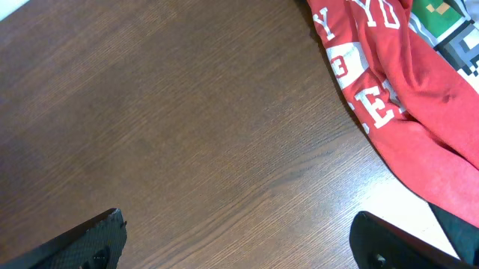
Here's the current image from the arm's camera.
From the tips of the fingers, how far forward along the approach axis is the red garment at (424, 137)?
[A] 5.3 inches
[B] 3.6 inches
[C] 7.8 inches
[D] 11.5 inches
C

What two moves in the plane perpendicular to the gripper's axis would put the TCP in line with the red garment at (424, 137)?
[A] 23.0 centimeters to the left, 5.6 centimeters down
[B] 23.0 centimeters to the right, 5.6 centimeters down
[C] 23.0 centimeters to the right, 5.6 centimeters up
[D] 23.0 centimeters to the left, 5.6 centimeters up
B

